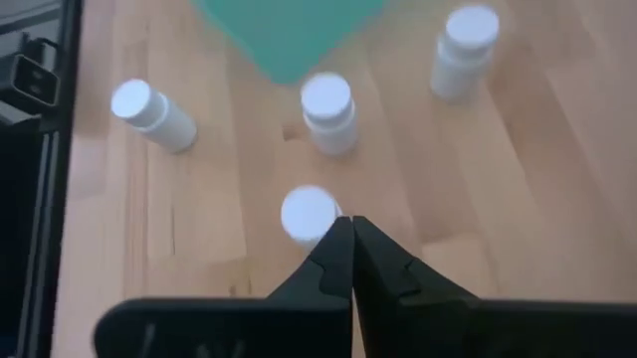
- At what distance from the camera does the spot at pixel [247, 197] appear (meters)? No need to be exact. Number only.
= 0.29
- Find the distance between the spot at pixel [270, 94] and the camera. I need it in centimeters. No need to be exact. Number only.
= 33
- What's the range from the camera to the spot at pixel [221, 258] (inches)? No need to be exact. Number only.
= 11
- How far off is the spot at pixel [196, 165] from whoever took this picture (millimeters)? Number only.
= 311
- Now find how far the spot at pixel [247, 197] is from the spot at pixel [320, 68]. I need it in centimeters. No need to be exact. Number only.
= 15
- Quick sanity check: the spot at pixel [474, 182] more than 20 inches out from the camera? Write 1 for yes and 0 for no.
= 0
